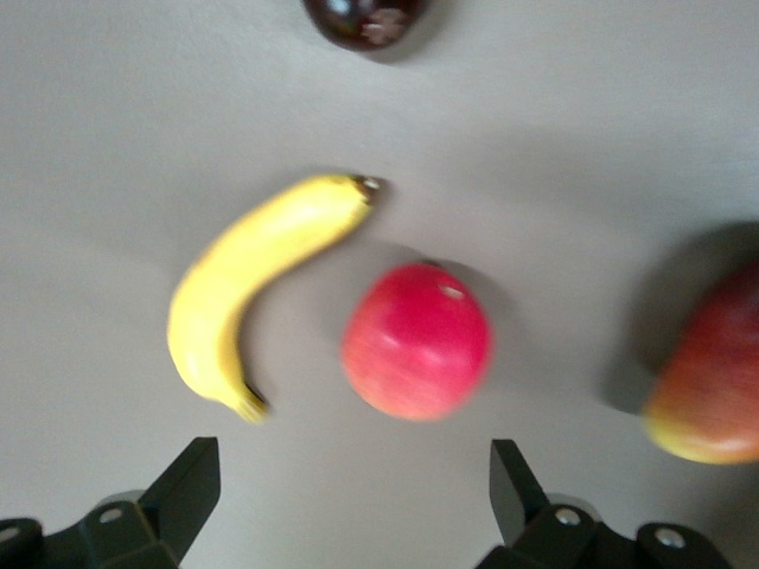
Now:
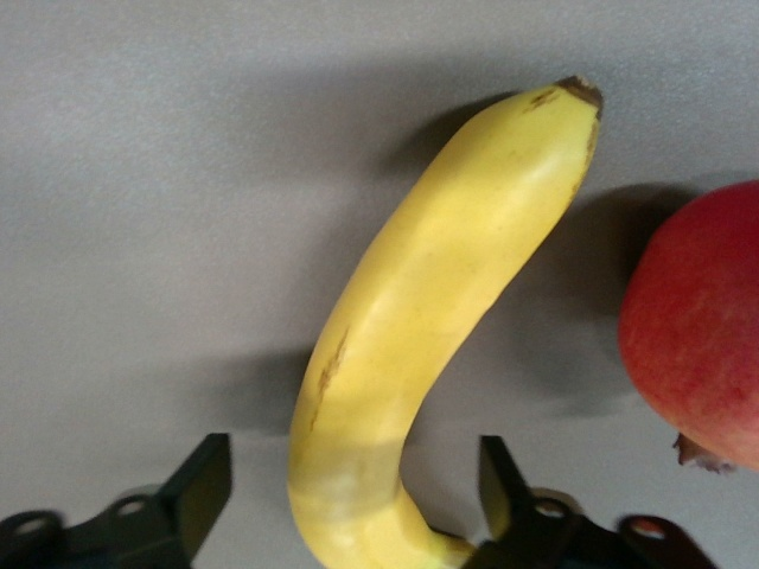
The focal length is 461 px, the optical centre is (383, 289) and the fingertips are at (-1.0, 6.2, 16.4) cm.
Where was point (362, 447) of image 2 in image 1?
[208, 306]
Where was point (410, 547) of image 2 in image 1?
[221, 377]
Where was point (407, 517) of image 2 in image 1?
[226, 360]
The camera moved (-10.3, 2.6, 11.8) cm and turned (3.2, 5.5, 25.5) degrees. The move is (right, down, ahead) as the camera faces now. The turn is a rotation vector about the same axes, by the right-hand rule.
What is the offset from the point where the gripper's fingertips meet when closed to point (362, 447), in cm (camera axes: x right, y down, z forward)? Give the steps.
In image 1: (208, 306)
Lens distortion: small
Without the rotation = (208, 306) rotated by (-3.2, -5.5, -25.5) degrees = (187, 420)
Parallax in x = 187 - 362 = -175 px
Pixels from centre = 187 - 383 = -196 px
Depth = (focal length × move right - pixels from centre × move ahead) / parallax = (461 × (-10.3) - (-196) × 11.8) / (-175) = (-4748.3 - (-2312.8)) / (-175) = -2435.5 / (-175) = 13.9 cm
Right of the camera = (x - centre x) × depth / focal length = (362 - 383) × 13.9 / 461 = -0.6 cm
Down from the camera = (y - centre y) × depth / focal length = (447 - 289) × 13.9 / 461 = 4.8 cm
Offset = (right, down, depth) - fingertips = (-0.6, 4.8, 13.9) - (-1.0, 6.2, 16.4) = (0.4, -1.4, -2.5) cm
Would the fingertips close on that exact spot? maybe
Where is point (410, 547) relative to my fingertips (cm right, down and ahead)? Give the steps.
In image 1: (221, 377)
Lens distortion: small
Without the rotation = (221, 377) rotated by (-3.2, -5.5, -25.5) degrees = (231, 481)
Parallax in x = 231 - 410 = -179 px
Pixels from centre = 231 - 383 = -152 px
Depth = (focal length × move right - pixels from centre × move ahead) / parallax = (461 × (-10.3) - (-152) × 11.8) / (-179) = (-4748.3 - (-1793.6)) / (-179) = -2954.7 / (-179) = 16.5 cm
Right of the camera = (x - centre x) × depth / focal length = (410 - 383) × 16.5 / 461 = 1.0 cm
Down from the camera = (y - centre y) × depth / focal length = (547 - 289) × 16.5 / 461 = 9.2 cm
Offset = (right, down, depth) - fingertips = (1.0, 9.2, 16.5) - (-1.0, 6.2, 16.4) = (2.0, 3.0, 0.1) cm
Would the fingertips close on that exact spot? no
